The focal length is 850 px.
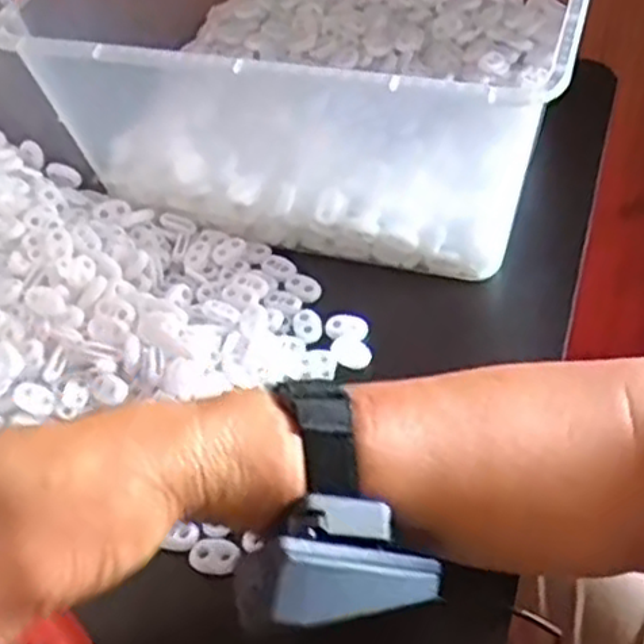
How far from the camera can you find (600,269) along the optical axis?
881mm

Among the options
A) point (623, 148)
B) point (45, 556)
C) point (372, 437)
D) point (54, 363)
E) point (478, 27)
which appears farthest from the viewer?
point (623, 148)

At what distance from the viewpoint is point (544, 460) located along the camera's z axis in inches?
12.66

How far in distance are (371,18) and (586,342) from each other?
18.17 inches

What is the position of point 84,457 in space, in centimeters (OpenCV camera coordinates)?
(-7.6, 4.3, 27.3)

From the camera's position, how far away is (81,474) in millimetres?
271

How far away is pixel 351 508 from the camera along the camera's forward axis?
300 millimetres

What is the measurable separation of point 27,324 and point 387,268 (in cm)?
20.3

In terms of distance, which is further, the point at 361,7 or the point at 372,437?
the point at 361,7

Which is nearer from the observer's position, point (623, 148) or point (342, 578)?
point (342, 578)

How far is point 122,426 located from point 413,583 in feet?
0.38

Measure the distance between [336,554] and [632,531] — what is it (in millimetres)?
125

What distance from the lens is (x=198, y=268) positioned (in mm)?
501

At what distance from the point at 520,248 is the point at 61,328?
266mm

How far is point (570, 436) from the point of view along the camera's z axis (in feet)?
1.07

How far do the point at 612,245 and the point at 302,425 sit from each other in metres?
0.65

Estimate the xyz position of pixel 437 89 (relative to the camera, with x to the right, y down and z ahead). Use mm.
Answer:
(51, -101, 368)

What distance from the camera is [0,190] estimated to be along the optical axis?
0.49m

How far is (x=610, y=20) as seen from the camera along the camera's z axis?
0.69 metres

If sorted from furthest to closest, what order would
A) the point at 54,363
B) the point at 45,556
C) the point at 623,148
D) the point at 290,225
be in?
the point at 623,148 > the point at 290,225 > the point at 54,363 > the point at 45,556

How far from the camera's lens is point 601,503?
32.7 centimetres

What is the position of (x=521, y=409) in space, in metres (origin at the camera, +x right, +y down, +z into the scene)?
(0.078, 0.034, 0.331)

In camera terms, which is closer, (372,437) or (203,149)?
(372,437)
